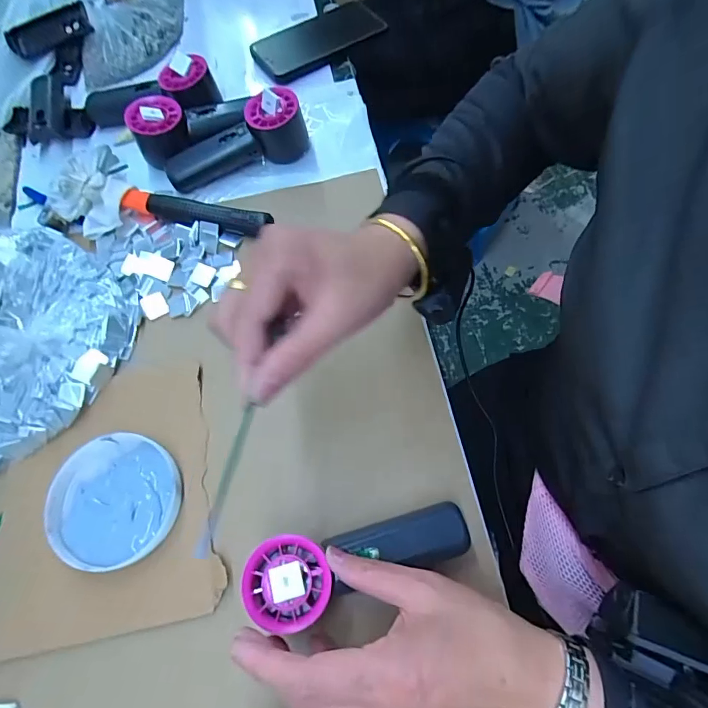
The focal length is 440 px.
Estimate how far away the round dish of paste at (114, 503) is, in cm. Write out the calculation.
Endpoints: (45, 502), (182, 502)
Physical size ≈ 11.0 cm
Apparent size = 182 - 45 = 137 px
Depth = focal length · physical size / apparent size = 440 · 11.0 / 137 = 35.3 cm
